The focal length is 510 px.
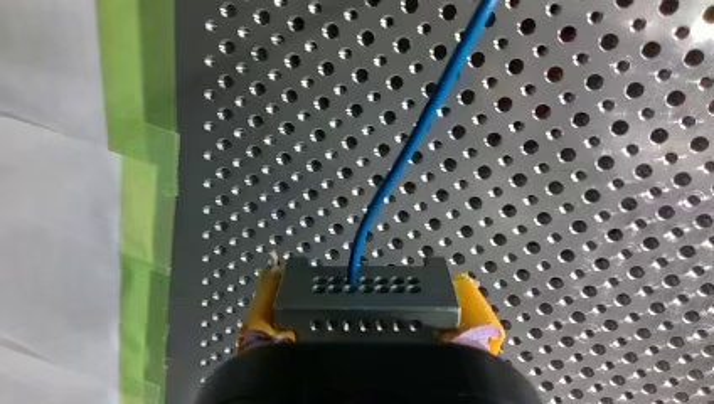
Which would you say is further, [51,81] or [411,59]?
[51,81]

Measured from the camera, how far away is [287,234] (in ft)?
1.12

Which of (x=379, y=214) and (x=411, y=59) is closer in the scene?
(x=411, y=59)

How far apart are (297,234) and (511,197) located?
139mm

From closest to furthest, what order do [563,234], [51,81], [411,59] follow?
[411,59] < [563,234] < [51,81]

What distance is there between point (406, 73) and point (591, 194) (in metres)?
0.12

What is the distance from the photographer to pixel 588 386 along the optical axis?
34.1cm

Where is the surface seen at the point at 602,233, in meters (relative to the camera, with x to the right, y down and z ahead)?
(0.140, 0.010, 0.292)

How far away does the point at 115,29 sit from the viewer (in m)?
0.30

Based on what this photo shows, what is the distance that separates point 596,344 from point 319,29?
25.7 cm

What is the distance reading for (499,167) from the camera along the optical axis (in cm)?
28.9

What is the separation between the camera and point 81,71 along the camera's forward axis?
0.32 metres

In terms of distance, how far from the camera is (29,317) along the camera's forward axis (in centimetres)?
45.2

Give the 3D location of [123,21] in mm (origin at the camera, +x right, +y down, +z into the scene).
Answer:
(-139, -116, 301)

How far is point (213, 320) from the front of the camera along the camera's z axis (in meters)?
0.39

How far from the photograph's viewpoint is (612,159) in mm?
274
